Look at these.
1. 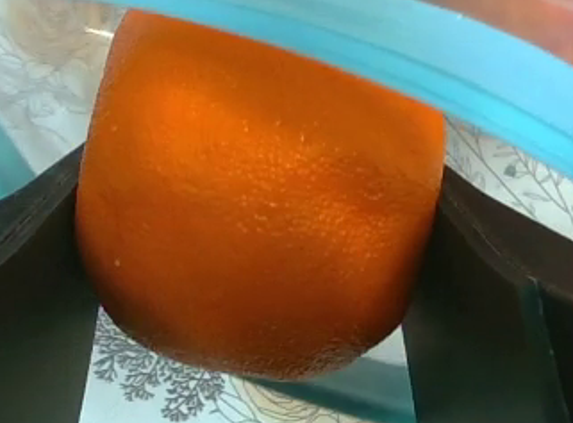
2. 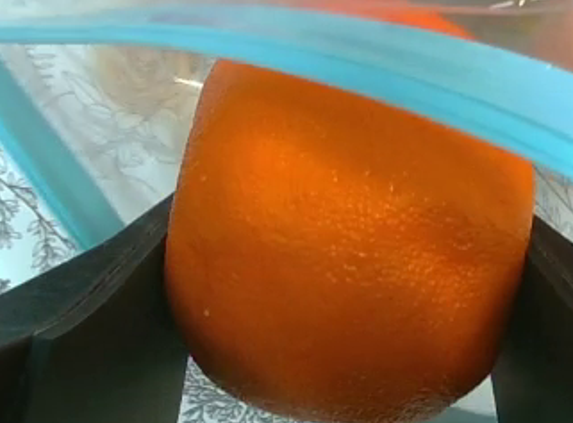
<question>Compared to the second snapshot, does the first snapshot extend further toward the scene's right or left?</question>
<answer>right</answer>
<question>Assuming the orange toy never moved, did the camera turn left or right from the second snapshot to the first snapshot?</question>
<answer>right</answer>
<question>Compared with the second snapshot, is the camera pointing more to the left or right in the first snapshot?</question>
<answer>right</answer>
